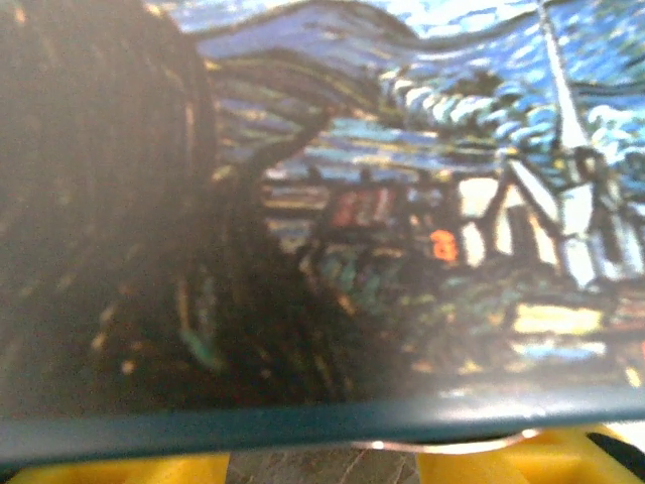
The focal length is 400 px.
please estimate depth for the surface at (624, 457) About 5.8 cm.
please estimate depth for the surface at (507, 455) About 5.8 cm.
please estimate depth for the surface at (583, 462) About 5.7 cm.
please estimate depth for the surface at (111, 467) About 5.9 cm.
